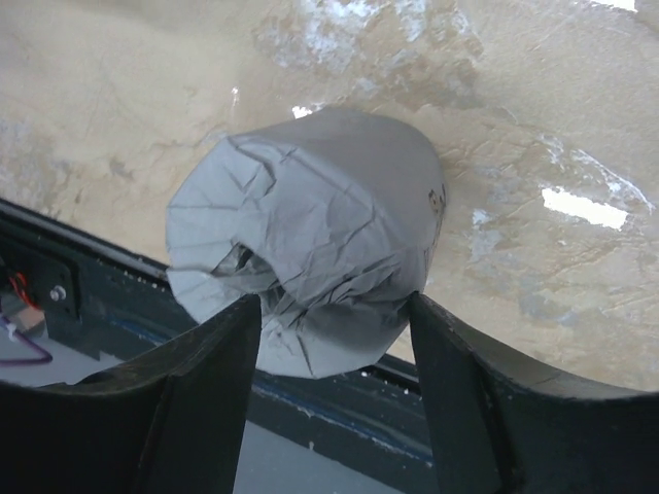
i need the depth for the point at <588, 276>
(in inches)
9.1 in
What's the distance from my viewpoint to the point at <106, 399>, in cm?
5.0 cm
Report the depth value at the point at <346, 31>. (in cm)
21.4 cm
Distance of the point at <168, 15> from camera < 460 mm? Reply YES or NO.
YES
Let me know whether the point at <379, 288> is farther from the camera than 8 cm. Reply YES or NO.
YES
